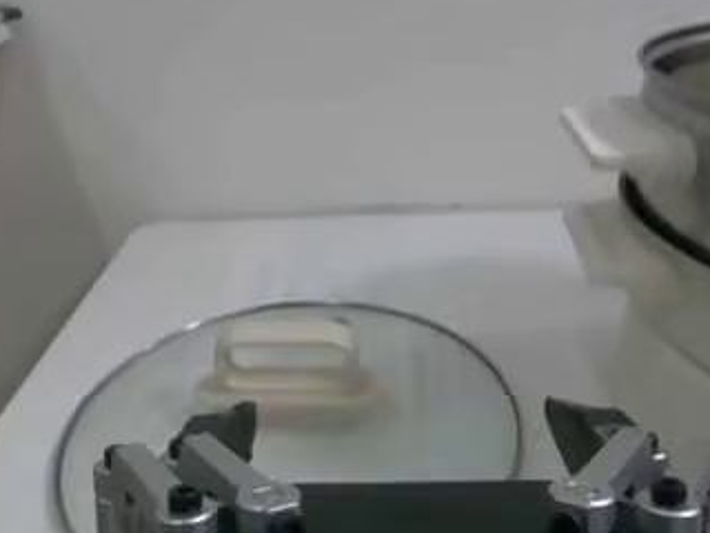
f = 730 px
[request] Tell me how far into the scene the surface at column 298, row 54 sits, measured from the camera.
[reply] approx. 70.1 cm
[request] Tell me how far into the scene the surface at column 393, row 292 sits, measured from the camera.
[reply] approx. 61.0 cm
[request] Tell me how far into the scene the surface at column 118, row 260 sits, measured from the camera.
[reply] approx. 69.3 cm
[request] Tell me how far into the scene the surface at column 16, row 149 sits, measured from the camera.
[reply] approx. 75.7 cm
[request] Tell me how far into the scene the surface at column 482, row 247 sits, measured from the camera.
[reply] approx. 67.3 cm
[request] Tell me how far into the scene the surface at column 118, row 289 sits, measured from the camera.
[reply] approx. 64.2 cm
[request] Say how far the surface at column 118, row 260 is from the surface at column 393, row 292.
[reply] approx. 27.0 cm
